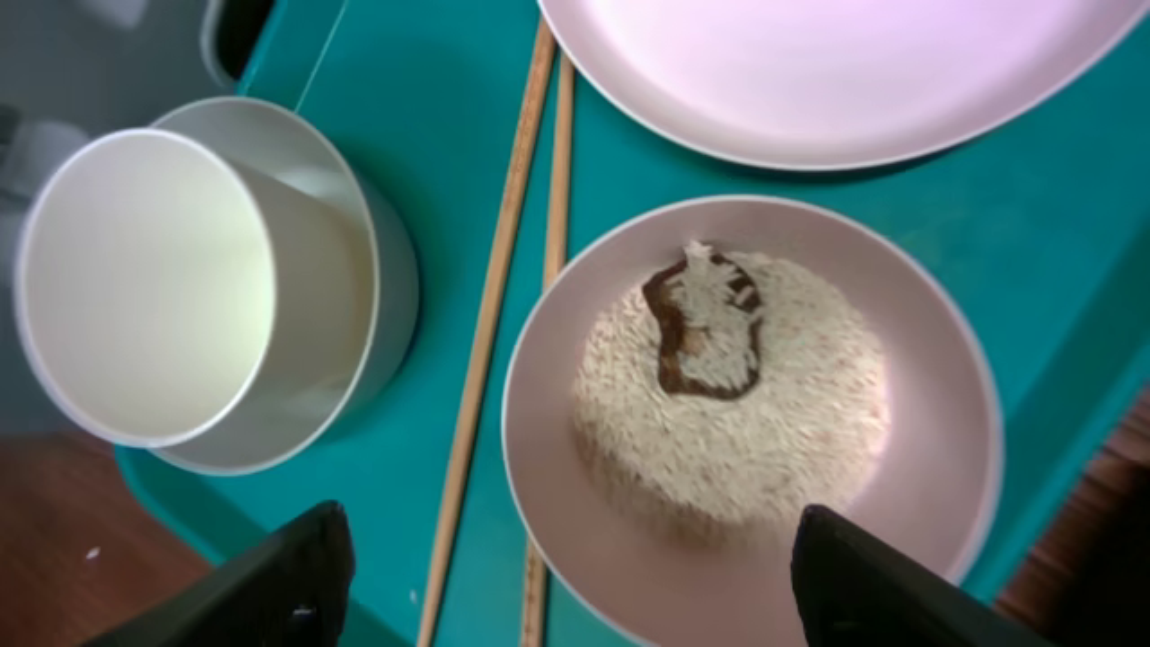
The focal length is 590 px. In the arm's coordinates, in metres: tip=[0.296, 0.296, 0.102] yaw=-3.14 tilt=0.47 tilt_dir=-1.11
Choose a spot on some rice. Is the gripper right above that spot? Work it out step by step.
Rice: pixel (708, 466)
Spot straight below the gripper: (635, 431)
Offset right in the image ≈ 0.023 m
Offset up in the image ≈ -0.010 m
Image right, in the arm's axes = (cos(yaw), sin(yaw)) = (cos(-3.14), sin(-3.14)) = (-1.000, -0.002)
Image up, in the arm's axes = (-sin(yaw), cos(yaw)) = (0.002, -1.000)
Move = offset right * image right + offset up * image up = 0.023 * (-1.000, -0.002) + (-0.010) * (0.002, -1.000) = (-0.023, 0.010) m
New position = tip + move = (0.296, 0.296) + (-0.023, 0.010) = (0.273, 0.306) m
Length of the move = sqrt((-0.023)^2 + 0.010^2) = 0.025 m
Lined up (within 0.02 m)? 0.025 >= 0.02, so no
